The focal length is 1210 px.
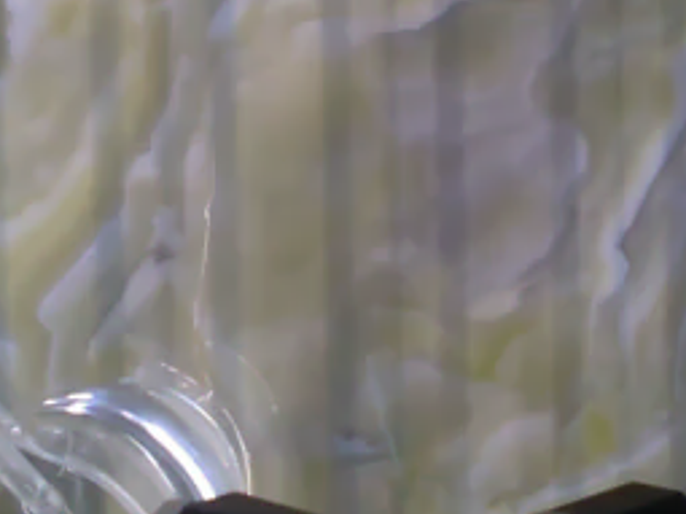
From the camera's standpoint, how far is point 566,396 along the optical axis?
0.423 meters

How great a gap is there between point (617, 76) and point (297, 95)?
0.112 meters

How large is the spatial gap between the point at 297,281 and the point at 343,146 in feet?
0.162

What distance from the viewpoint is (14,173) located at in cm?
43.2

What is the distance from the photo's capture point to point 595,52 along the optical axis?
0.413 m

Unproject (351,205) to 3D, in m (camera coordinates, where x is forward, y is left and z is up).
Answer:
(0.424, -0.003, 0.018)

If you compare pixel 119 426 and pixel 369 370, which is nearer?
pixel 119 426

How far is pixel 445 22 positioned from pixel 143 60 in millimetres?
105

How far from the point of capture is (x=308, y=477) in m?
0.432

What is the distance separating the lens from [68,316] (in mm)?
434

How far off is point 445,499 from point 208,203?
0.132 meters

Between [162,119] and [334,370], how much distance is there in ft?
0.346

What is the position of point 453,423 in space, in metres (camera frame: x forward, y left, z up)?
(0.427, -0.039, -0.058)

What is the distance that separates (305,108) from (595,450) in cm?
15.6

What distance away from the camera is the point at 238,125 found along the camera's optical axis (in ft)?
1.393

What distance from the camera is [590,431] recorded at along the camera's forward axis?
1.388 ft

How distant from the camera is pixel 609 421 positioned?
42.2cm

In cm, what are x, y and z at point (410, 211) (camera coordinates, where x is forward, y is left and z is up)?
(42.2, -2.3, 1.6)

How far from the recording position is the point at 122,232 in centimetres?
43.1

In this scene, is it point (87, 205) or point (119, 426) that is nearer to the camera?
point (119, 426)
